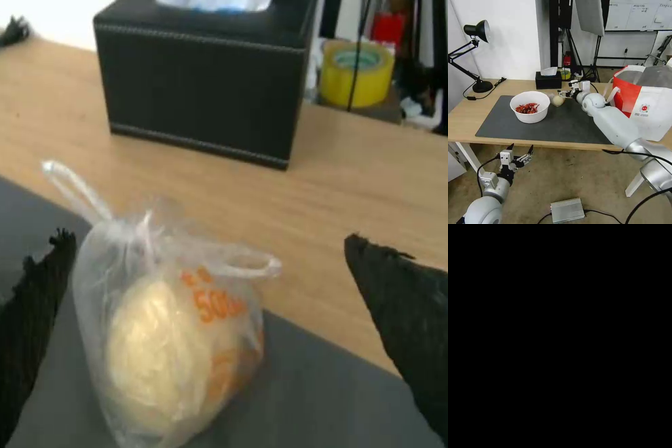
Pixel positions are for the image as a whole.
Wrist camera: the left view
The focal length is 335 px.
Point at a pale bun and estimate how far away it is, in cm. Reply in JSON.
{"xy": [171, 340], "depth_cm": 16.9}
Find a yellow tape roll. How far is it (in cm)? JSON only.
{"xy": [362, 72], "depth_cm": 60.2}
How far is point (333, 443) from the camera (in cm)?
18.6
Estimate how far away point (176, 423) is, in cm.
17.0
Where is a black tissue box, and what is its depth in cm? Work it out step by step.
Pixel: (204, 74)
Endpoints: (98, 56), (304, 86)
Size in pixels = sqrt((304 - 98)^2 + (86 - 56)^2) = 208 px
Physical size ≈ 20.0 cm
Distance from the camera = focal length * physical size / size in pixels = 335 * 20.0 / 208 = 32.2 cm
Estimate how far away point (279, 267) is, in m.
0.257
